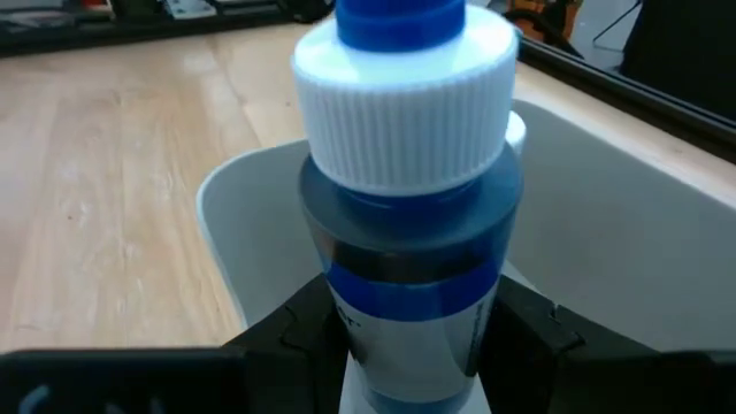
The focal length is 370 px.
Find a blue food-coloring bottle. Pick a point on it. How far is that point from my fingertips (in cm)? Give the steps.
Where the fingertips would meet: pixel (406, 272), depth ≈ 10.9 cm
Blue food-coloring bottle: pixel (409, 177), depth ≈ 5.1 cm
Forward = object depth - fingertip depth = 5.1 - 10.9 = -5.8 cm
Right of the fingertips ≈ -0.5 cm
Down from the fingertips ≈ -2.3 cm
Total distance = √(forward² + right² + down²) = √((-5.8)² + (-0.5)² + (-2.3)²) = 6.3 cm
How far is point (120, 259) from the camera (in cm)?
19.4
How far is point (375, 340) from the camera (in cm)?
7.2
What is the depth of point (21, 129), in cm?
28.8
